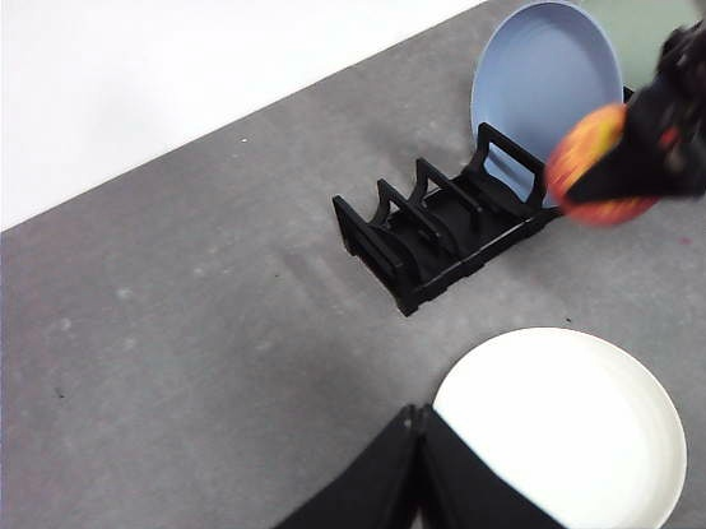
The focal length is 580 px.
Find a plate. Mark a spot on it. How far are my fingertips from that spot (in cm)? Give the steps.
Where the fingertips would meet: pixel (416, 424), depth ≈ 13.3 cm
Plate: pixel (565, 414), depth ≈ 49.8 cm
Ahead = object depth − fingertip depth = 49.8 − 13.3 = 36.5 cm
Right of the fingertips ≈ 12.7 cm
Down from the fingertips ≈ 6.6 cm
Total distance = √(ahead² + right² + down²) = √(36.5² + 12.7² + 6.6²) = 39.2 cm
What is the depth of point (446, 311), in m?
0.58
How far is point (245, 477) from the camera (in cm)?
50.0
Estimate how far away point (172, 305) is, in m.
0.62
